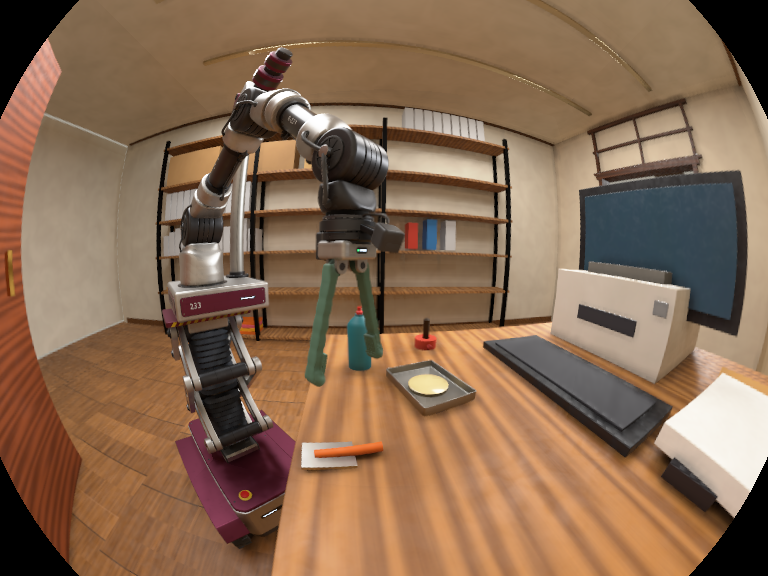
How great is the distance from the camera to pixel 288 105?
0.31 meters

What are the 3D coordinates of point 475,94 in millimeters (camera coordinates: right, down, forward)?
(1084, -2291, 2242)

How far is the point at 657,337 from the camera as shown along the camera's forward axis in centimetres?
37.8

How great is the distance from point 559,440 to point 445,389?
262 mm

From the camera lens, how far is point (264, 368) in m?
2.02

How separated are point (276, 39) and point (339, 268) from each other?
2.55 meters

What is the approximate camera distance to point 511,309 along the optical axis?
3.41 meters

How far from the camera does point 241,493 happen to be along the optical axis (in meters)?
0.55

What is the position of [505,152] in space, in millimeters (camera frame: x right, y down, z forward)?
(1576, -1758, 2693)

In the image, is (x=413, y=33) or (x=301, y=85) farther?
(x=301, y=85)

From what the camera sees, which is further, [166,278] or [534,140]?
[534,140]

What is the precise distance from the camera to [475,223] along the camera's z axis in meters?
3.13

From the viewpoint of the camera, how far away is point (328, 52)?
160.8 centimetres

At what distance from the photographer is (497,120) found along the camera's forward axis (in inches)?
109.16

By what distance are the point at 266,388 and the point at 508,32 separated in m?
3.53

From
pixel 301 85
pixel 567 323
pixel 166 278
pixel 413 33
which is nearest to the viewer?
pixel 567 323

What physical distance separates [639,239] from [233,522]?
1.69 metres

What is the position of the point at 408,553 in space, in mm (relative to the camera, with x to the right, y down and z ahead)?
(26, 280, 159)

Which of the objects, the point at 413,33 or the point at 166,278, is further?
the point at 166,278

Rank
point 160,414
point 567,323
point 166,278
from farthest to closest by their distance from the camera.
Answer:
point 166,278 → point 160,414 → point 567,323

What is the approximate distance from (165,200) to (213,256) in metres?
3.40

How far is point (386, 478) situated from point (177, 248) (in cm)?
342.3

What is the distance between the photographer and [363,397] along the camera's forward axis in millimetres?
490
